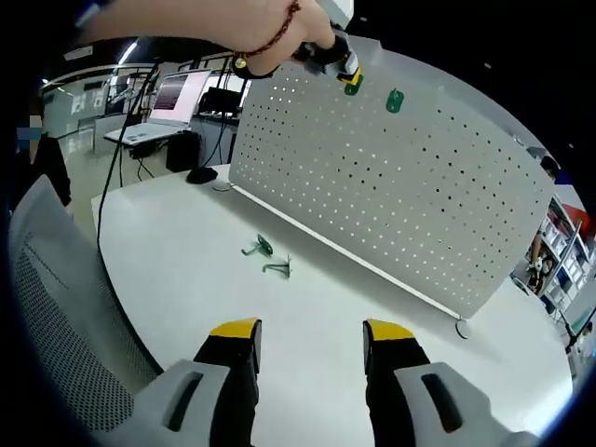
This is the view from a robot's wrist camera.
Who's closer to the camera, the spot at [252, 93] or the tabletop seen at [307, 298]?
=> The tabletop seen at [307, 298] is in front.
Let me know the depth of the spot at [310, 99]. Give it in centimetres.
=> Looks like 33.0 cm.
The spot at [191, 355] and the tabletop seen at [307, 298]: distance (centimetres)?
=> Roughly 18.2 cm.
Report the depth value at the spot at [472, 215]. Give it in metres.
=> I'd estimate 0.256 m.
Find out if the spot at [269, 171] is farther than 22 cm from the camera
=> Yes
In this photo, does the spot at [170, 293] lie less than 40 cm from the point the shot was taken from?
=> Yes
